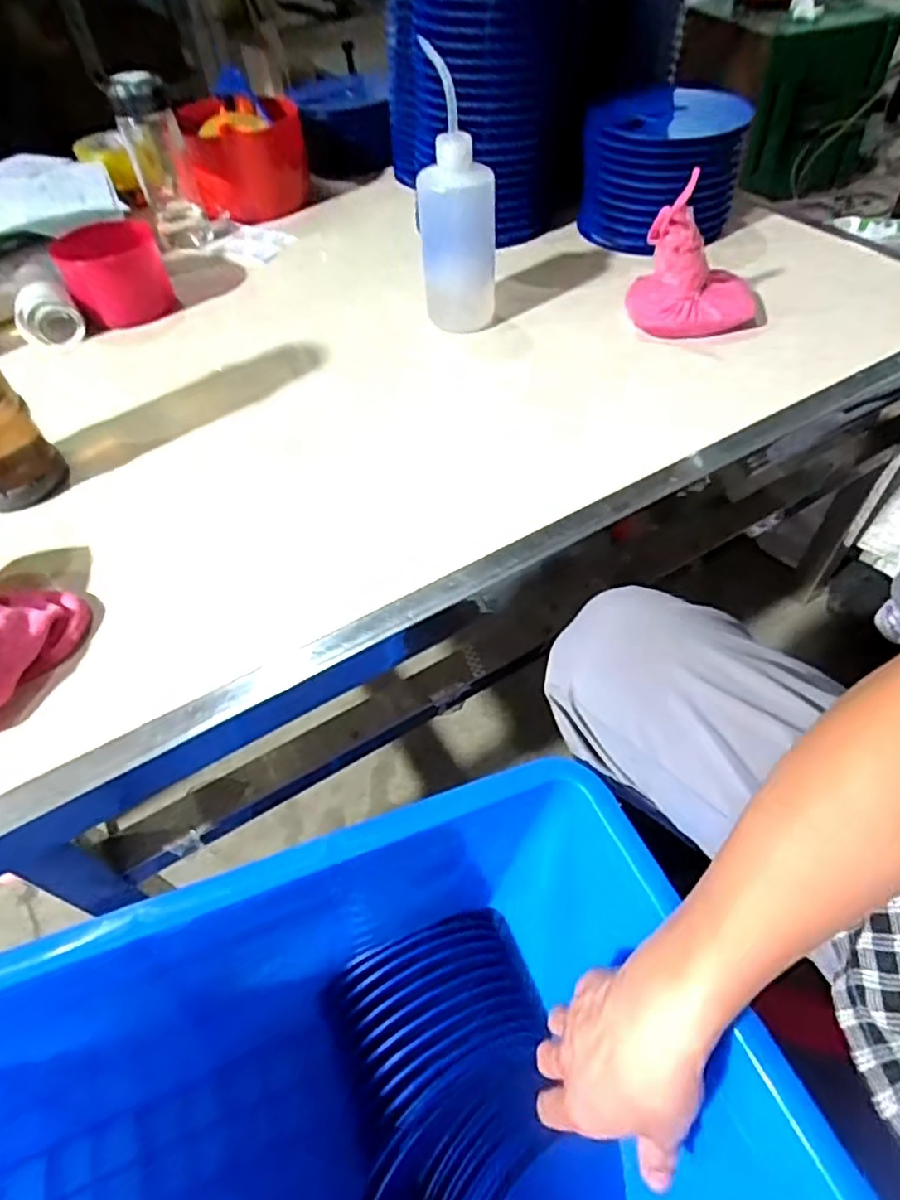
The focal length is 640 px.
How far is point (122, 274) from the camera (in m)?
0.67
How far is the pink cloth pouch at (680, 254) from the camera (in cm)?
61.1
